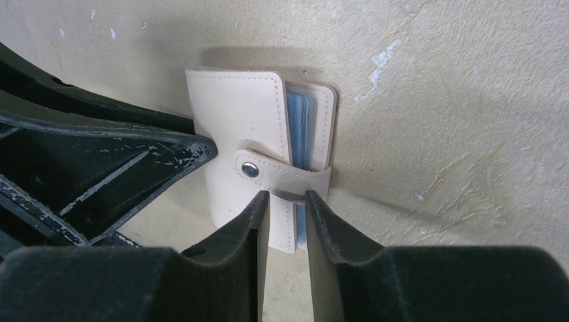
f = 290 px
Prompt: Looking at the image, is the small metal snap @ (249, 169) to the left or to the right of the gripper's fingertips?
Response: Left

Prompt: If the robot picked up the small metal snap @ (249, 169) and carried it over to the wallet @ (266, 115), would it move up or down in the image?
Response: Up

